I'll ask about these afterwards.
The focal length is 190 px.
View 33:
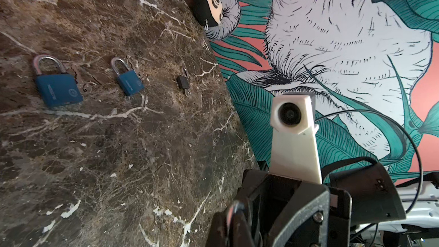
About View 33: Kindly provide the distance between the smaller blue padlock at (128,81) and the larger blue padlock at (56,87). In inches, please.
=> 4.0 inches
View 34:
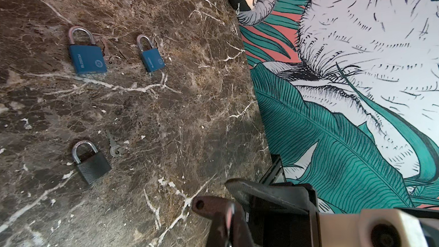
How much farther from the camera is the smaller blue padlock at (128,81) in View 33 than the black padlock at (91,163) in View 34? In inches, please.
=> 3.0 inches
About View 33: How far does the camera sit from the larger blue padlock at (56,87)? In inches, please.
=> 9.1 inches
